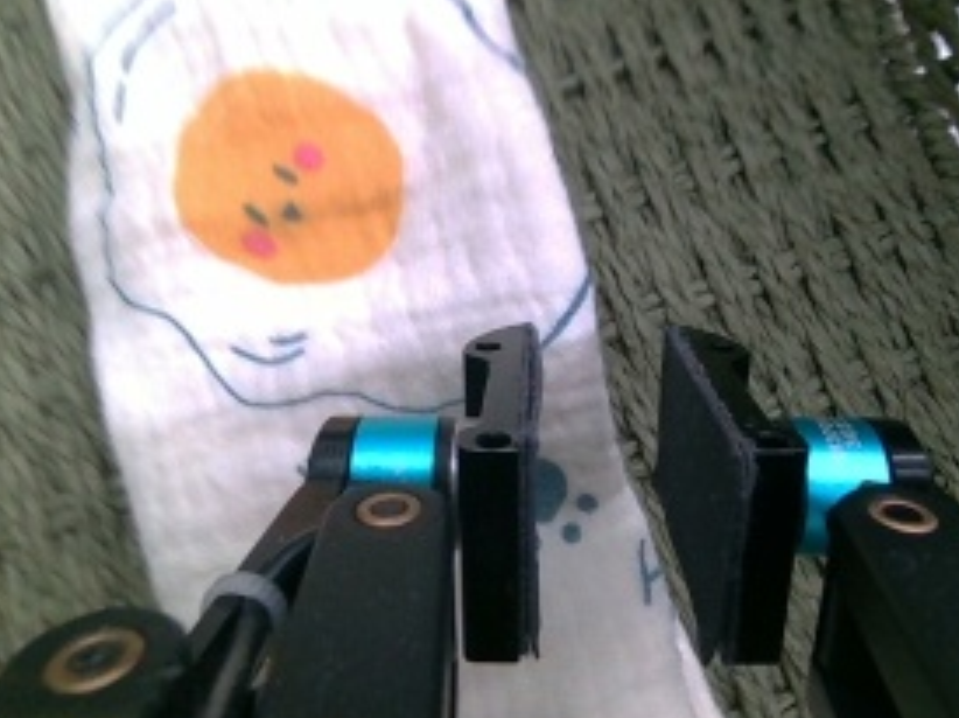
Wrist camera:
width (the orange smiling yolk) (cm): 4
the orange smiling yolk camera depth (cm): 14
